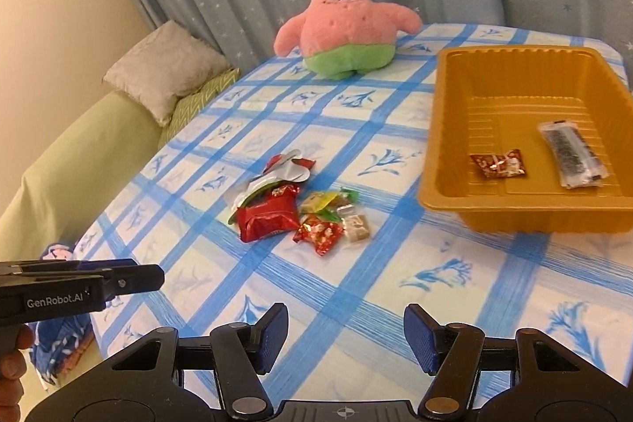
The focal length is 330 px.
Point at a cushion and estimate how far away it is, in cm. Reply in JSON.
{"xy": [171, 63], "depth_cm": 111.5}
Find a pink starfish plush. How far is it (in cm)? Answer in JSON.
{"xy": [344, 33], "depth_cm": 44.8}
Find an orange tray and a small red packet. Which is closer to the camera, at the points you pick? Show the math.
Orange tray: at (494, 95), depth ≈ 37.0 cm
Small red packet: at (322, 234), depth ≈ 30.4 cm
Comparison: 30.4 < 37.0
Closer: small red packet
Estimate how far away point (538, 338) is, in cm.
7.8
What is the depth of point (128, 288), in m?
0.176
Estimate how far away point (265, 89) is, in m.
0.626
